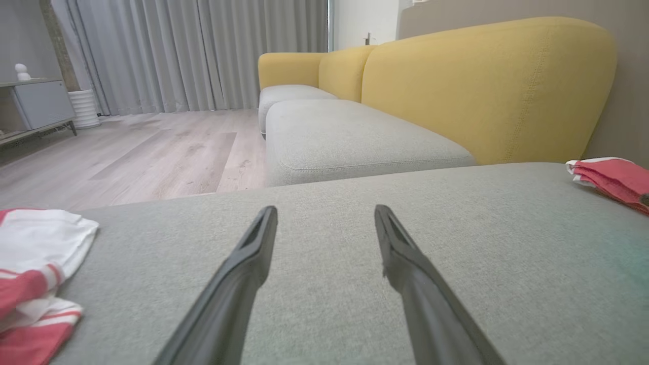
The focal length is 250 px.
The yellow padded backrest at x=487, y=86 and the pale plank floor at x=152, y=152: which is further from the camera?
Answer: I'd go with the pale plank floor.
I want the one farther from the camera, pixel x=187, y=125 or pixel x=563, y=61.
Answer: Pixel x=187, y=125 is further.
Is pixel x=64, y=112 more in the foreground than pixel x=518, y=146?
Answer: No
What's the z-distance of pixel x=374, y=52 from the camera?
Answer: Maybe 1.40 meters.
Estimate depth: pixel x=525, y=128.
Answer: I'd estimate 0.62 meters.
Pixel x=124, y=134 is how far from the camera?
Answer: 2.18 meters from the camera.
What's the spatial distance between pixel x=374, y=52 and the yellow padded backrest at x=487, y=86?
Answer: Roughly 0.90 meters.
